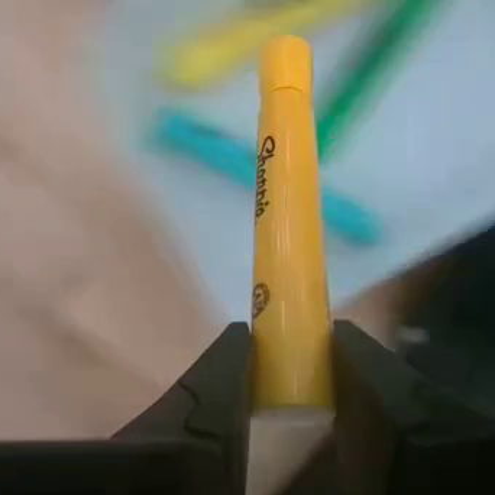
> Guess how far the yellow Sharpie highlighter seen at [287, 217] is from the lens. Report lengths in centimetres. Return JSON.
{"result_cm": 11.7}
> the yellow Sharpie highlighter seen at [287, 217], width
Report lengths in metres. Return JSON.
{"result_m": 0.017}
